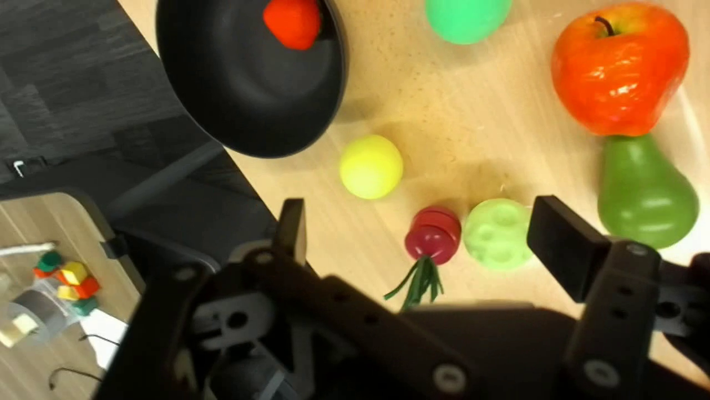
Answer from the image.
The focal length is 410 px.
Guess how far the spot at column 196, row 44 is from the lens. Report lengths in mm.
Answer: The camera is 374 millimeters from the spot at column 196, row 44.
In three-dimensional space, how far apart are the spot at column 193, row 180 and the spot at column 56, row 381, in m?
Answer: They're about 0.795 meters apart.
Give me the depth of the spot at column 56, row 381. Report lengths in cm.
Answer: It's roughly 132.7 centimeters from the lens.
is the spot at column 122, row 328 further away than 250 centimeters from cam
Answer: No
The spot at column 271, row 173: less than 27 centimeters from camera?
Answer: No
